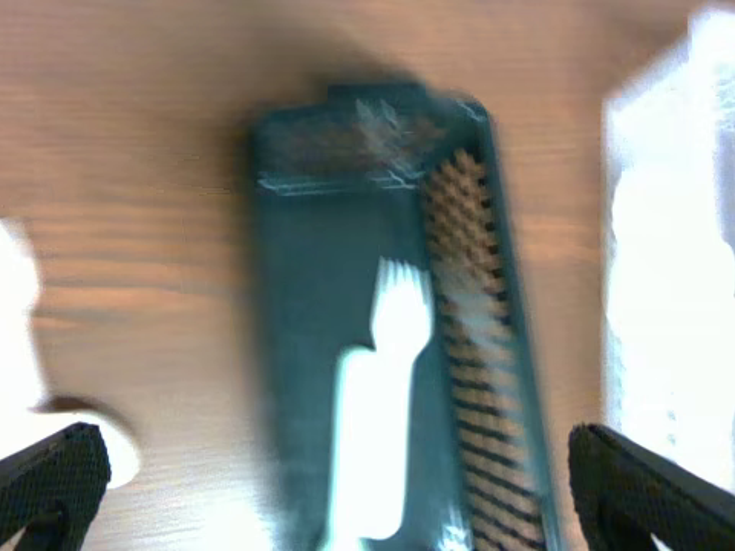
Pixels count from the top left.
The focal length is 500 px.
Relative to the TCP, is the white fork at pixel 374,391 off to the right?
=> yes
So how far away from us is the white fork at pixel 374,391 in this picture? A rough figure will do.
=> About 30 centimeters.
